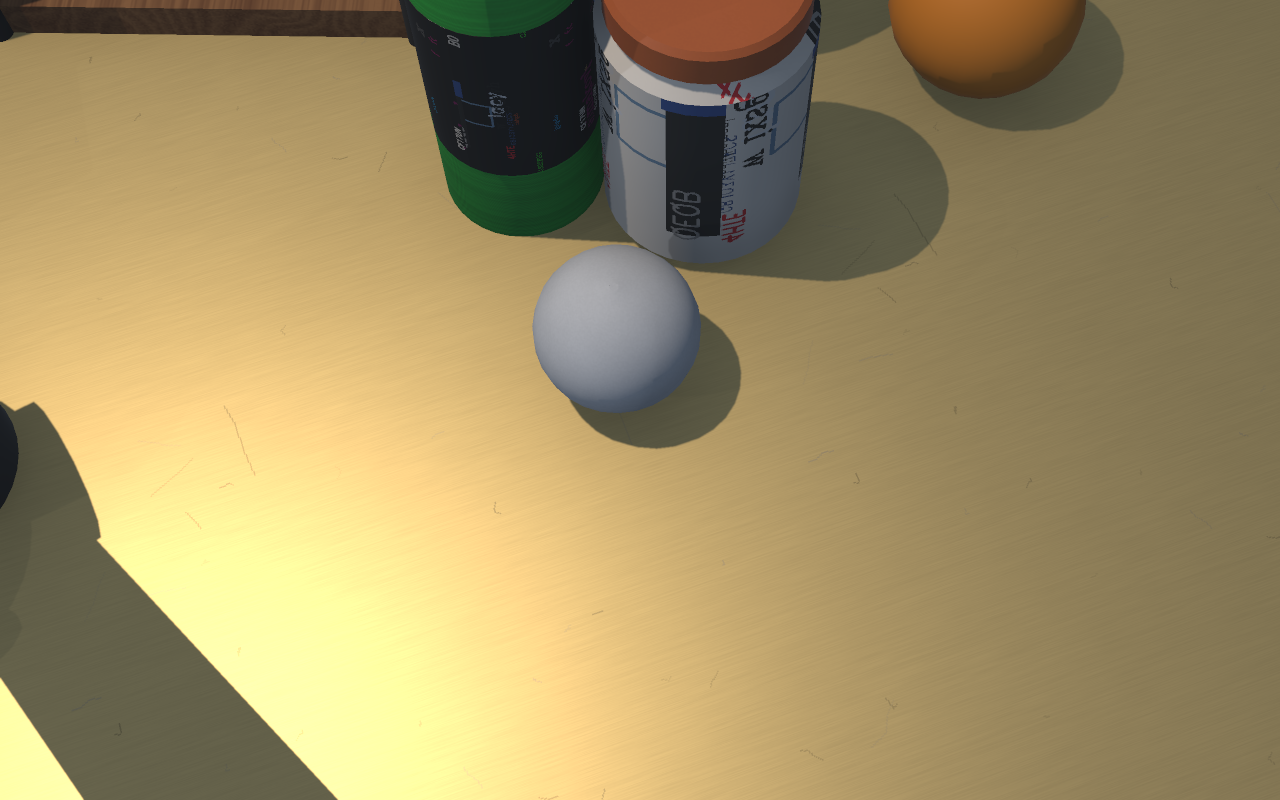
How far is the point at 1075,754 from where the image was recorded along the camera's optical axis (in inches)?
19.63

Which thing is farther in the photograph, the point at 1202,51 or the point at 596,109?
the point at 1202,51

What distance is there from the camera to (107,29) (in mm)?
627

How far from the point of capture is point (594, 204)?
1.938 ft

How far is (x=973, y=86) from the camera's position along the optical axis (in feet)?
1.896

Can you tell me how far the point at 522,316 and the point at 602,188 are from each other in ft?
0.201

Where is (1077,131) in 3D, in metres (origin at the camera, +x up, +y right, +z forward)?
(0.102, 0.166, 0.601)

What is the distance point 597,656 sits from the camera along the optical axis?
515 millimetres

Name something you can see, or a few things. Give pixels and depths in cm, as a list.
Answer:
- ball [616,328]: 50.7 cm

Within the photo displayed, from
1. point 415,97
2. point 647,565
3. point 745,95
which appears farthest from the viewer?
point 415,97

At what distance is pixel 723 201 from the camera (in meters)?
0.536

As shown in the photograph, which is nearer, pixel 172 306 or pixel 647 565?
pixel 647 565

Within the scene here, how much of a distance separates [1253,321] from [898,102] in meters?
0.153

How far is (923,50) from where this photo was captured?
57.4 cm

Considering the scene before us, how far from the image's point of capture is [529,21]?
47.9cm

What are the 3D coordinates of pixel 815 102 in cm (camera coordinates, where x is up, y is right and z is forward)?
(11.4, 6.7, 60.9)

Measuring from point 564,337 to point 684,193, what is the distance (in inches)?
2.59

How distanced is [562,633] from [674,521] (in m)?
0.054
